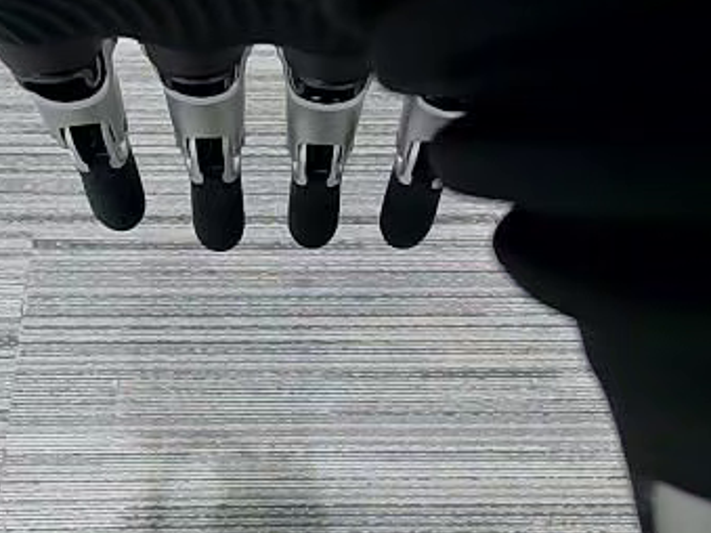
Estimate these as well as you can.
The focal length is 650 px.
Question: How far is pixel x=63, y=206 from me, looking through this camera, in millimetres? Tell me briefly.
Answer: In camera coordinates, pixel x=63, y=206 has a depth of 613 millimeters.

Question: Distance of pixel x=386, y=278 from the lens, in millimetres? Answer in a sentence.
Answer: Seen from the camera, pixel x=386, y=278 lies at a depth of 626 millimeters.

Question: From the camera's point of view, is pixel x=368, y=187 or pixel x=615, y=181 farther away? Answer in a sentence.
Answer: Between pixel x=615, y=181 and pixel x=368, y=187, the more distant from the lens is pixel x=368, y=187.

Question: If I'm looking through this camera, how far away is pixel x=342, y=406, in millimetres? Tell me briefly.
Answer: Pixel x=342, y=406 is at a depth of 558 millimeters.

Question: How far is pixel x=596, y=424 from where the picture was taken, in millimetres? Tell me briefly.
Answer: Pixel x=596, y=424 appears at a camera distance of 585 millimeters.

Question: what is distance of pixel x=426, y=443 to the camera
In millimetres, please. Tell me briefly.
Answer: The camera's distance to pixel x=426, y=443 comes out to 553 millimeters.

